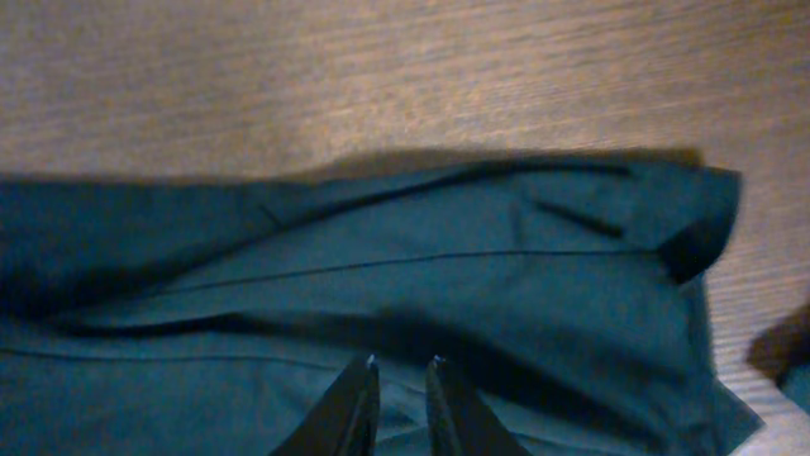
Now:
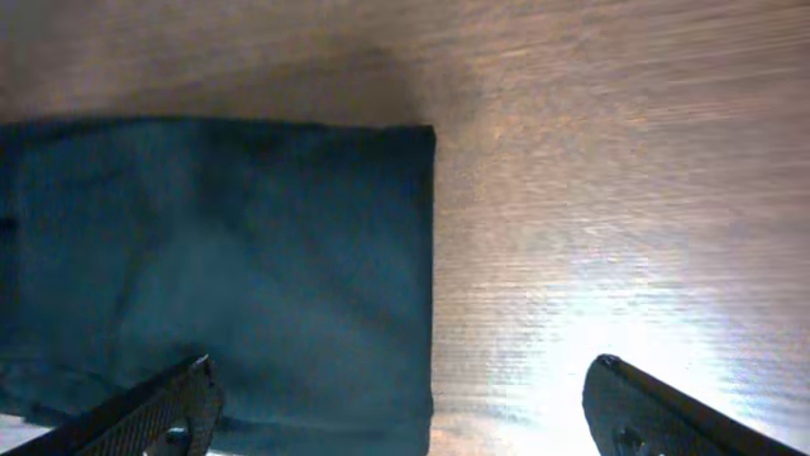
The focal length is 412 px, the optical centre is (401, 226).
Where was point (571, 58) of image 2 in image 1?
[396, 114]
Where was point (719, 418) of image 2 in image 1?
on the gripper
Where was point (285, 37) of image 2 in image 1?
[91, 101]
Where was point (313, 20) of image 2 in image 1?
[122, 82]
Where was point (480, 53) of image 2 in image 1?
[306, 112]
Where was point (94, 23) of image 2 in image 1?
out of view
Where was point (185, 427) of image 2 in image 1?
on the gripper
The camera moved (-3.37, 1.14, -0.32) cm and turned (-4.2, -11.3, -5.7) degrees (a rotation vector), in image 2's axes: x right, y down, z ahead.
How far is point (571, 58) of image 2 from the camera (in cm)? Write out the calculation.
Same point in image 1: (396, 114)
Lens distortion: small
Corrected for the turn = (396, 114) rotated by (4.2, 11.3, 5.7) degrees = (492, 82)
Parallax in x = 492 - 571 = -79 px
Pixels from centre = 492 - 401 = 91 px
Depth = (focal length * move right - pixels from centre * move ahead) / parallax = (412 * (-3.37) - 91 * (-0.32)) / (-79) = (-1388.44 - (-29.12)) / (-79) = -1359.32 / (-79) = 17.2 cm
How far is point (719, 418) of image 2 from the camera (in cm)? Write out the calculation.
Same point in image 1: it moves with the camera, so can't triangulate
Depth ~ 6.3 cm
